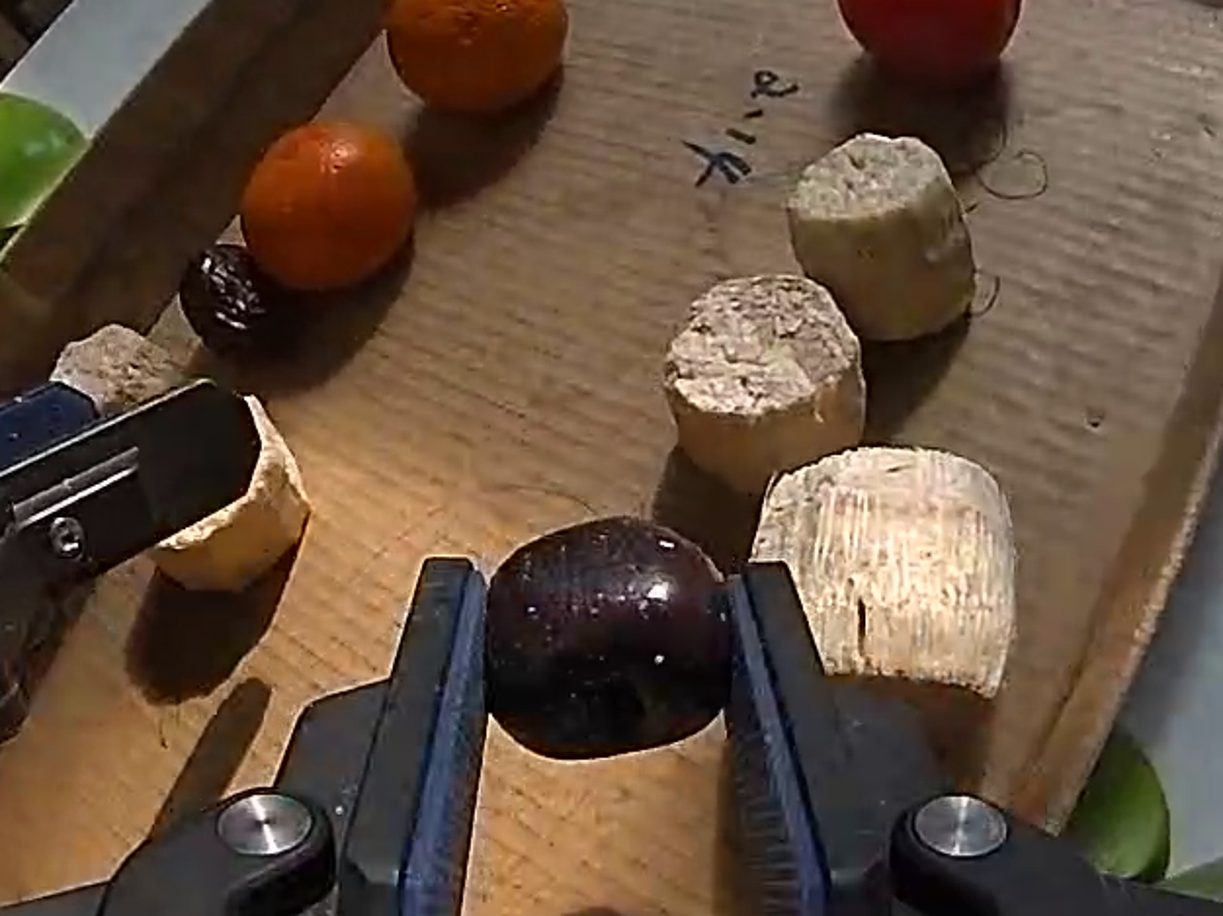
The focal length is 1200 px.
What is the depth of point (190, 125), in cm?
24.7
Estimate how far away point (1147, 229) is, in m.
0.174
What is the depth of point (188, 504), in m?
0.157
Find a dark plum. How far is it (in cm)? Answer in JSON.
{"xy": [608, 633], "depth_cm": 11.0}
